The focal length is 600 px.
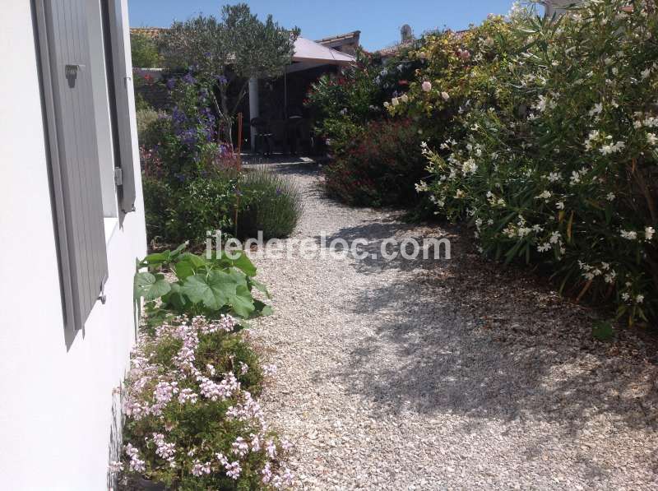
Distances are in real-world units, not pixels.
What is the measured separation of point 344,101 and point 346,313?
8575 millimetres

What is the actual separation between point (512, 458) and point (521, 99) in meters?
3.41

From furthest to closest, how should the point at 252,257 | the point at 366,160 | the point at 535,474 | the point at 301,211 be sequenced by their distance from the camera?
the point at 366,160, the point at 301,211, the point at 252,257, the point at 535,474

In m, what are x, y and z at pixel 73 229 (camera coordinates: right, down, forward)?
(-0.77, -0.05, 1.80)

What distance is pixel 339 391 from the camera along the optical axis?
3.70 m

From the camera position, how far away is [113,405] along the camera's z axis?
2709 mm

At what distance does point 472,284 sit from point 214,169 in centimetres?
318

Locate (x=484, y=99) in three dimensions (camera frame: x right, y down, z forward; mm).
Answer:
(1761, -1645, 6734)

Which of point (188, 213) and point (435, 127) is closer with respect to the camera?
point (188, 213)

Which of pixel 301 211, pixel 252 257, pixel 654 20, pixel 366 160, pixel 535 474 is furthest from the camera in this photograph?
pixel 366 160

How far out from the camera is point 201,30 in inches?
579

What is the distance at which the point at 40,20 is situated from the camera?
5.32ft

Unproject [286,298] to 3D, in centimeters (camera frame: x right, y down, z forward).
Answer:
(-38, 47, 534)

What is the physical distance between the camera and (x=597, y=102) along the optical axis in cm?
395

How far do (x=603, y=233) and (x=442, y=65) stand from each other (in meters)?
4.43

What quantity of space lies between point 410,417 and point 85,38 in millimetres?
2512

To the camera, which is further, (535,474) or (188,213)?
(188,213)

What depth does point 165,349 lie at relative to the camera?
353 centimetres

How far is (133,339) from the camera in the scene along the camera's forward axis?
3887mm

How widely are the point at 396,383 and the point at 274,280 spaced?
2290 mm

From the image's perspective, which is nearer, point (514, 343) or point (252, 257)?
point (514, 343)

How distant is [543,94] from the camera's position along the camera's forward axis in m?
4.59

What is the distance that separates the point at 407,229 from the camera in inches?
305
